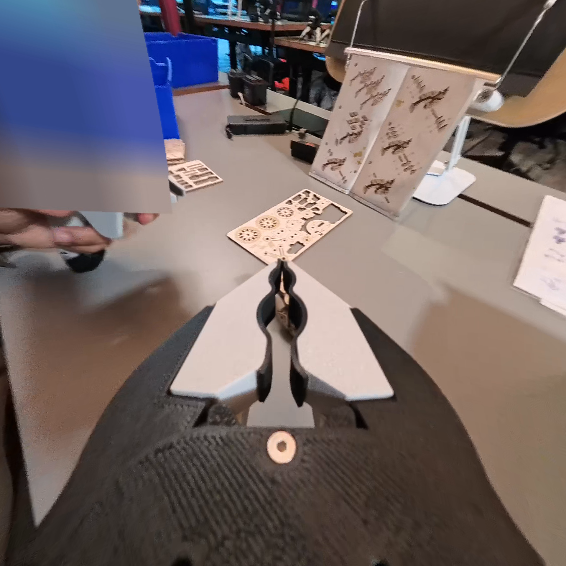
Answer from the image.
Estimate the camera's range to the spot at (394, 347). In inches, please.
It's about 3.1 inches away.
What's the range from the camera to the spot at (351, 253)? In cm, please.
Maybe 29.8 centimetres.
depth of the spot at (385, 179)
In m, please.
Estimated at 0.339 metres.
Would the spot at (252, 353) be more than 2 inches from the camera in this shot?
Yes
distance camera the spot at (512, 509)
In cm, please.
Maybe 15.0 centimetres.
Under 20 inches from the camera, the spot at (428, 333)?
Yes
